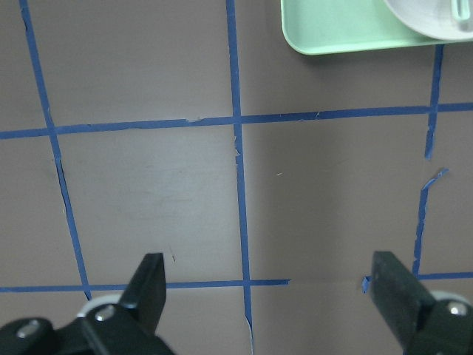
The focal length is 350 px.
<question>How far to the side of the end effector does the rectangular mint-green tray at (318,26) lie, in mm? A rough figure will do. Digits only. Positive means right.</question>
<answer>69</answer>
<question>How much further along its pointing direction must the tool tip go to reach the level of the rectangular mint-green tray, in mm? A rough figure will do. Digits only.</question>
<answer>277</answer>
<question>Teleop check: in the wrist view, should I jog up or down to line up with the rectangular mint-green tray, and how far, in mm? A rough figure will do. Digits only. Count up as positive.</question>
<answer>158</answer>
